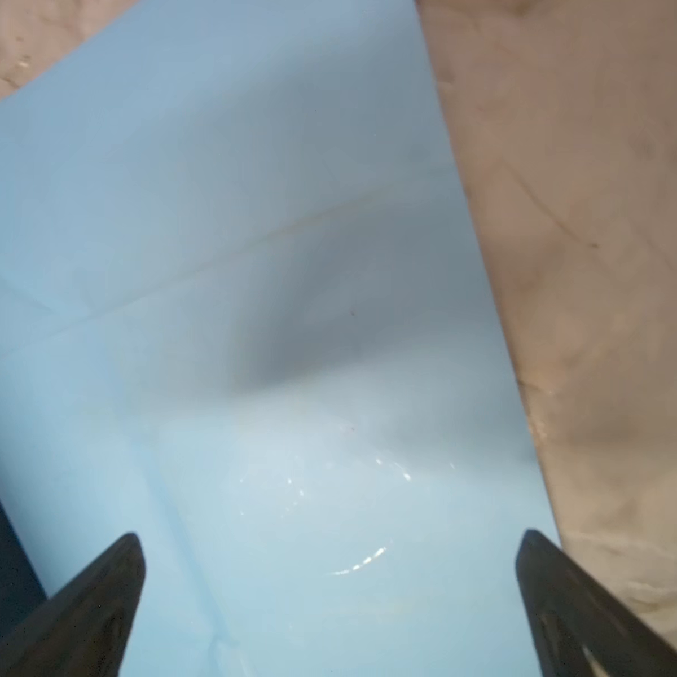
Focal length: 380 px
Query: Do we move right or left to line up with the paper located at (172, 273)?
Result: left
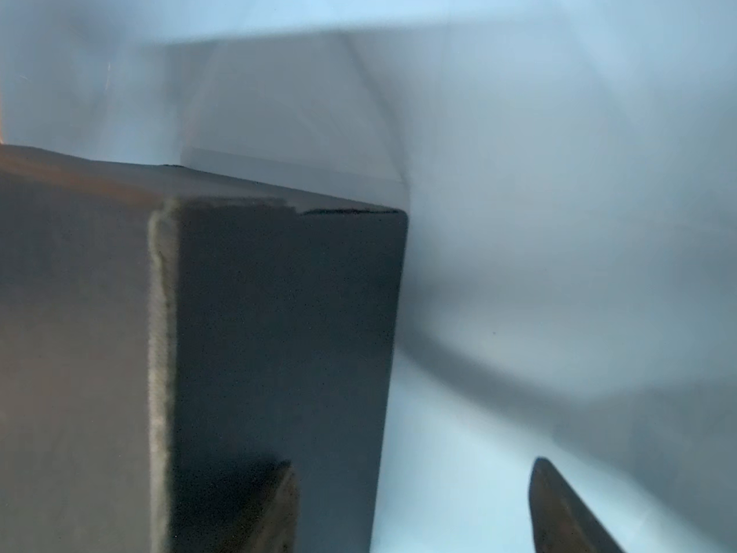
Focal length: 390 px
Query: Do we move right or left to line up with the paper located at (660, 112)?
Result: right
